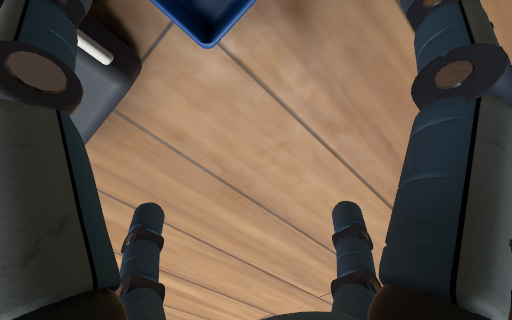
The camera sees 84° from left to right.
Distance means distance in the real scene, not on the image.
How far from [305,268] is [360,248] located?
1.230ft

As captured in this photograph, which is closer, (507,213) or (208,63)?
(507,213)

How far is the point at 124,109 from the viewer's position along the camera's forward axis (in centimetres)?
27.2

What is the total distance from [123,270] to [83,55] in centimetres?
14.4

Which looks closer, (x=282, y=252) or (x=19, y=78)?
(x=19, y=78)

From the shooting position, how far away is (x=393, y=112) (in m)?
0.280

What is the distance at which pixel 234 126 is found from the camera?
288mm

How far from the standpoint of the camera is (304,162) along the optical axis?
322mm

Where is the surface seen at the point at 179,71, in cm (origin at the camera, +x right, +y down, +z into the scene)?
(-6.7, -7.7, 24.8)

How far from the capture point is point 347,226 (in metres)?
0.161

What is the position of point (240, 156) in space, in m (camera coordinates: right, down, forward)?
(-0.017, -0.004, 0.315)

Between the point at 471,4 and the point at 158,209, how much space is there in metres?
0.166

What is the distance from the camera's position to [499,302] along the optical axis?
0.135ft

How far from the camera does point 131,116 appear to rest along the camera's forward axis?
0.277 metres

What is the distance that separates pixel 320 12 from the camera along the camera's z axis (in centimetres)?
21.8

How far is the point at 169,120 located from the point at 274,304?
475mm

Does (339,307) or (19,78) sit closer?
(19,78)

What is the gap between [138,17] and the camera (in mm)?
218

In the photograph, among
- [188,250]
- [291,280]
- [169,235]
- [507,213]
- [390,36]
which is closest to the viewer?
[507,213]

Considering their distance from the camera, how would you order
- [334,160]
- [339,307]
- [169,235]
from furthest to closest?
[169,235] > [334,160] > [339,307]

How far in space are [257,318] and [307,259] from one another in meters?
0.272

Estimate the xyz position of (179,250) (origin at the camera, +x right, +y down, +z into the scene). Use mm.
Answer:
(-119, 141, 443)

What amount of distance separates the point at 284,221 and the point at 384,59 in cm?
24.1
